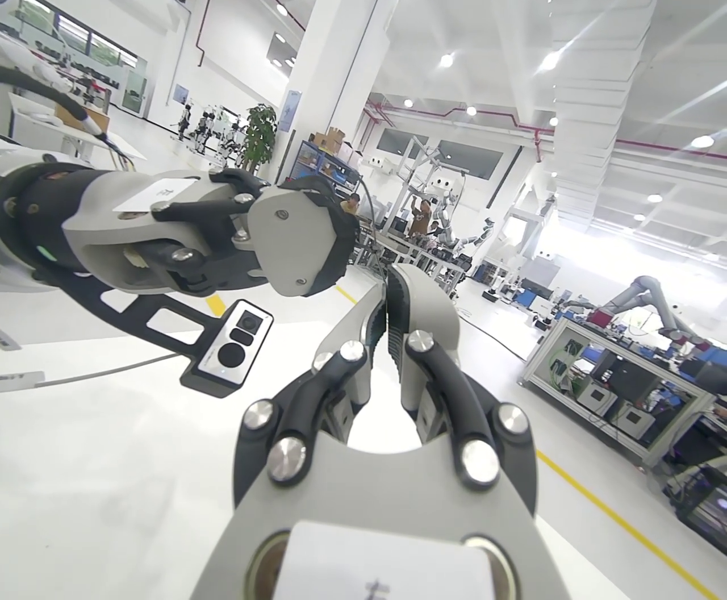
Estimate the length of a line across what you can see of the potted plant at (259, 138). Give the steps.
True size ≈ 53.2 cm
Endpoints: (246, 136), (274, 141)
Size in the image = √((274 − 246)² + (141 − 136)²) = 28 px
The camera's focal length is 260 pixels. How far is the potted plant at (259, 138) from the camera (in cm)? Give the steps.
Distance from the camera = focal length × true size ÷ size in the image = 260 × 53.2 ÷ 28 = 494.0 cm
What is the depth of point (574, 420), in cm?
270.4
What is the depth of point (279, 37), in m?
6.106
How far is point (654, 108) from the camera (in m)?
3.764
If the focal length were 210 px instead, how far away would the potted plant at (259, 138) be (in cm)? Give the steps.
Distance from the camera = focal length × true size ÷ size in the image = 210 × 53.2 ÷ 28 = 399.0 cm
